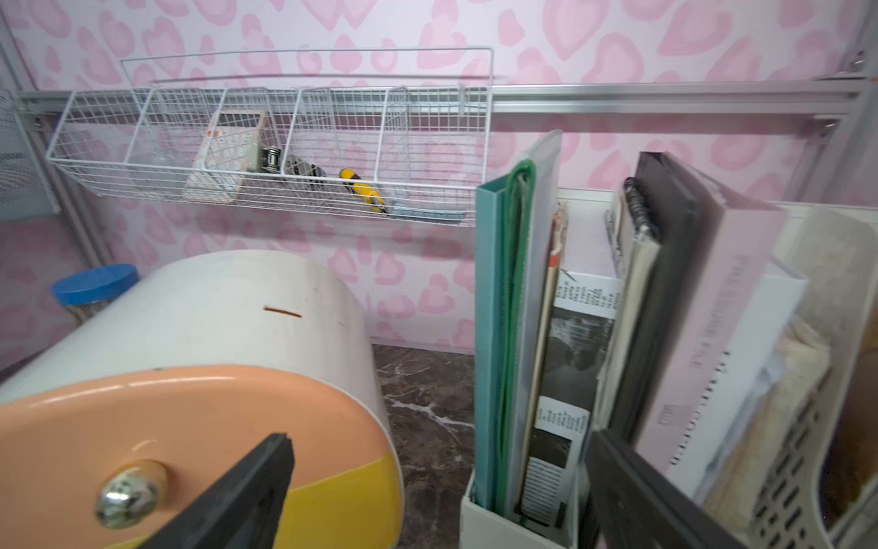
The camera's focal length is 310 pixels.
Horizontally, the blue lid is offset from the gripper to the left.
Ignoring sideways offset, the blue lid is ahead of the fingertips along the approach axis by 22.3 cm.
